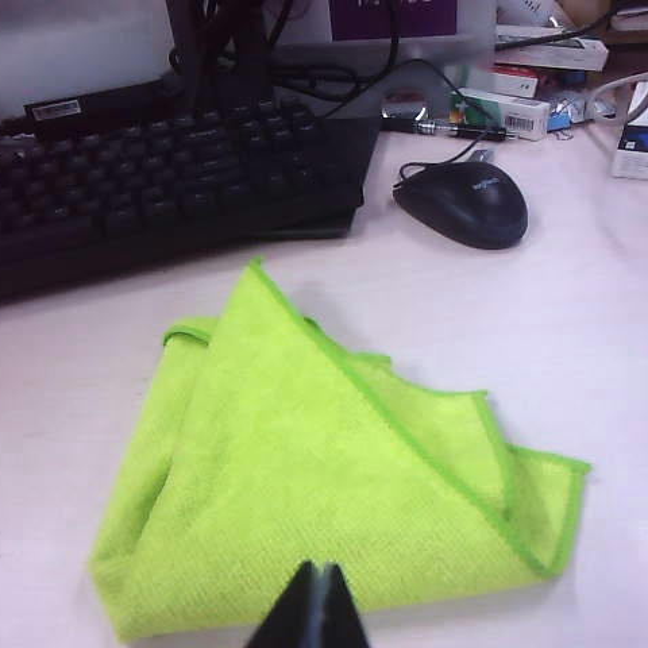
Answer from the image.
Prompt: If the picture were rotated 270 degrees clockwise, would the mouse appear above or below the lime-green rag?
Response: Above

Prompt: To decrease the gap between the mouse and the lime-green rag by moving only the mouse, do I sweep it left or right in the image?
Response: Left

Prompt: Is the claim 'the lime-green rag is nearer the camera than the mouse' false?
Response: No

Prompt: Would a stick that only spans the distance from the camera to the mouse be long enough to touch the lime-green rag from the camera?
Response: Yes

